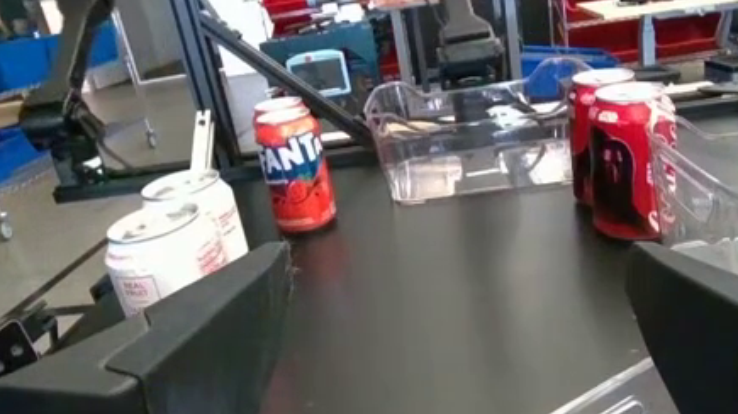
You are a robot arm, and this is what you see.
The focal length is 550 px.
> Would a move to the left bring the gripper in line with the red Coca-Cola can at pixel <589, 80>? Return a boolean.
false
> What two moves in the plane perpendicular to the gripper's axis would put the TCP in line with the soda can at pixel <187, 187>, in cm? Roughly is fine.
left by 17 cm and down by 10 cm
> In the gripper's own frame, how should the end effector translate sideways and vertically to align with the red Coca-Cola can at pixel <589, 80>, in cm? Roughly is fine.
right by 15 cm and down by 5 cm
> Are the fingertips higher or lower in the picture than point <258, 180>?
lower
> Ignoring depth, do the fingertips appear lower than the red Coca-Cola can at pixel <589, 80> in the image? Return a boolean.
true
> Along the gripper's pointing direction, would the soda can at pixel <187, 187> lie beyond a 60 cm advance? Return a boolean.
false
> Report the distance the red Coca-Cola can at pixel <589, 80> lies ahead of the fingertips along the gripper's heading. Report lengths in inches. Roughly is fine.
16 in
